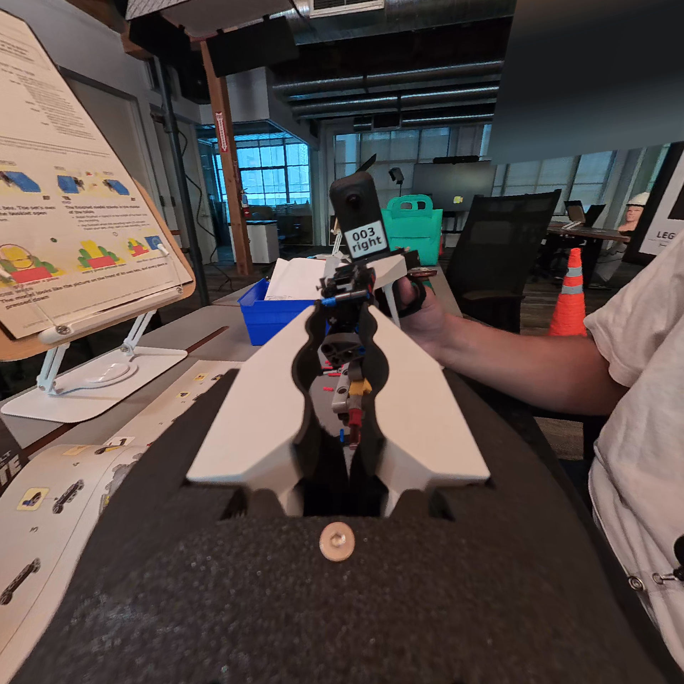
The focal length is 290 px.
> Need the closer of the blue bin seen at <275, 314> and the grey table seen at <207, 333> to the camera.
the blue bin
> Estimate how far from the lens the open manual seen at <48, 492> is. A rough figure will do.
25 cm
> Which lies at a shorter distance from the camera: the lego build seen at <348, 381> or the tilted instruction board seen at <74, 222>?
the lego build
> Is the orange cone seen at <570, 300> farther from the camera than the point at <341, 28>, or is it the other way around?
the point at <341, 28>
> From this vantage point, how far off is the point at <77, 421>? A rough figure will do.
39 cm
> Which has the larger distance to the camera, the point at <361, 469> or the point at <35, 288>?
the point at <35, 288>
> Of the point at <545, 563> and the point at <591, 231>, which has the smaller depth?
the point at <545, 563>
